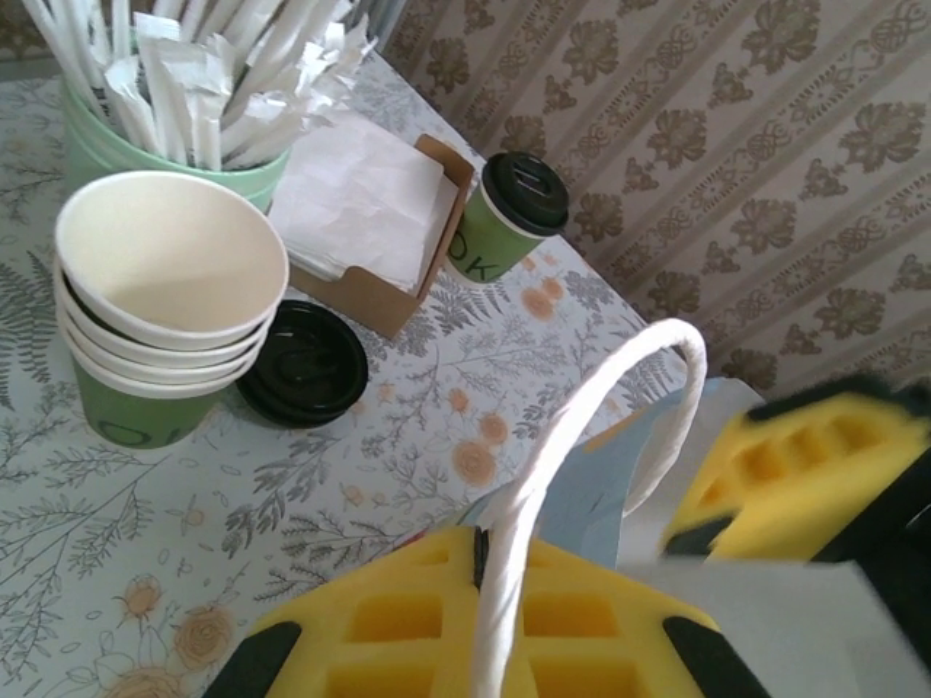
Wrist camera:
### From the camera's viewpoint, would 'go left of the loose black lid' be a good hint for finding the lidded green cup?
No.

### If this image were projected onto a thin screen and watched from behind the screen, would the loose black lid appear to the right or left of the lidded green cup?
Right.

